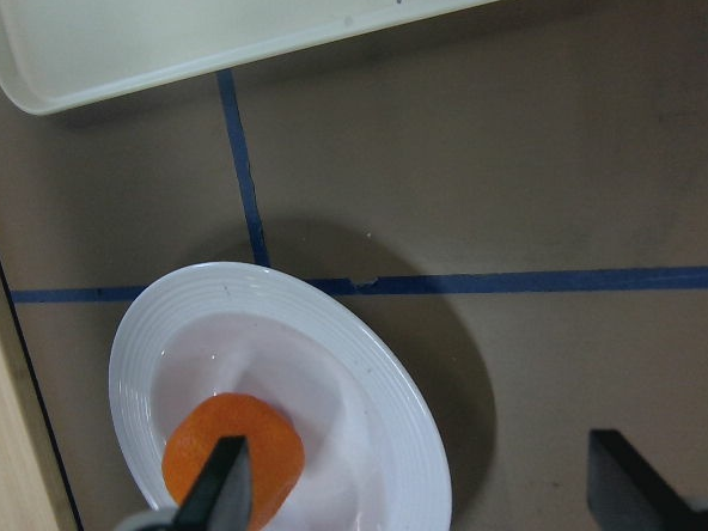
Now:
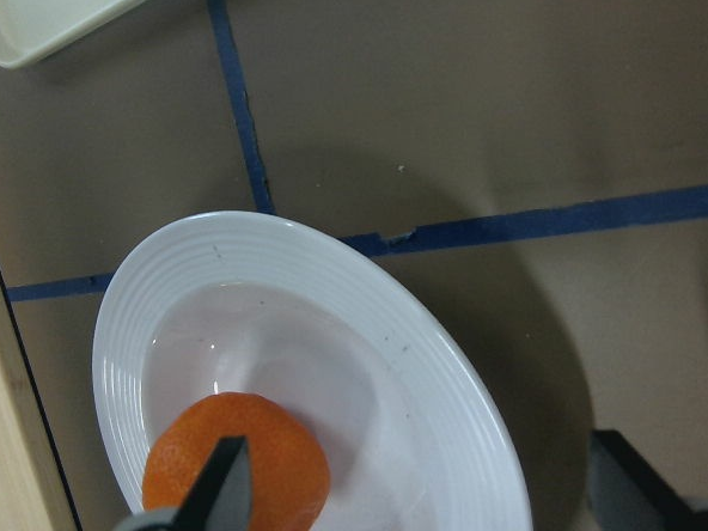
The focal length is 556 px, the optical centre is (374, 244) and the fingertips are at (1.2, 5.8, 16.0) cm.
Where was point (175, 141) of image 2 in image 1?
[185, 191]
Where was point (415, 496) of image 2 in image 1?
[368, 471]
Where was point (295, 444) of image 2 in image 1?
[282, 434]
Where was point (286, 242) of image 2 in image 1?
[281, 289]
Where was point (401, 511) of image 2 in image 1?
[357, 482]
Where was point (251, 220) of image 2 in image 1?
[257, 272]
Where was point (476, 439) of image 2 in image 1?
[416, 434]
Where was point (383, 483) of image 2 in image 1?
[344, 461]
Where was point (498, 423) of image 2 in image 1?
[431, 424]
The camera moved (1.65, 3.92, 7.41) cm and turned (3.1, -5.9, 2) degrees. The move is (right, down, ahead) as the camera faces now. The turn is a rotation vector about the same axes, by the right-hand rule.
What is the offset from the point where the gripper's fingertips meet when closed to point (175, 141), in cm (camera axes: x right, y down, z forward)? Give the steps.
Same point in image 1: (185, 191)
Lens distortion: small
With the camera's turn undone = (185, 191) rotated by (-3.1, 5.9, -2) degrees = (246, 228)
Parallax in y = 228 − 141 = 87 px
Pixels from centre = 228 − 244 = -16 px
Depth = (focal length × move down − pixels from centre × move ahead) ÷ parallax = (556 × 3.92 − (-16) × 7.41) ÷ 87 = (2179.52 − (-118.56)) ÷ 87 = 2298.08 ÷ 87 = 26.4 cm
Right of the camera = (x − centre x) × depth ÷ focal length = (175 − 374) × 26.4 ÷ 556 = -9.4 cm
Down from the camera = (y − centre y) × depth ÷ focal length = (141 − 244) × 26.4 ÷ 556 = -4.9 cm
Offset = (right, down, depth) − fingertips = (-9.4, -4.9, 26.4) − (1.2, 5.8, 16.0) = (-10.6, -10.7, 10.4) cm
Between the fingers? no
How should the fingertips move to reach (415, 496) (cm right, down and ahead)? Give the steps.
Same point in image 1: (368, 471)
Lens distortion: small
With the camera's turn undone = (368, 471) rotated by (-3.1, 5.9, -2) degrees = (435, 507)
Parallax in x = 435 − 415 = 20 px
Pixels from centre = 435 − 374 = 61 px
Depth = (focal length × move right − pixels from centre × move ahead) ÷ parallax = (556 × 1.65 − 61 × 7.41) ÷ 20 = (917.4 − 452.01) ÷ 20 = 465.39 ÷ 20 = 23.3 cm
Right of the camera = (x − centre x) × depth ÷ focal length = (415 − 374) × 23.3 ÷ 556 = 1.7 cm
Down from the camera = (y − centre y) × depth ÷ focal length = (496 − 244) × 23.3 ÷ 556 = 10.6 cm
Offset = (right, down, depth) − fingertips = (1.7, 10.6, 23.3) − (1.2, 5.8, 16.0) = (0.5, 4.8, 7.3) cm
Between the fingers? no
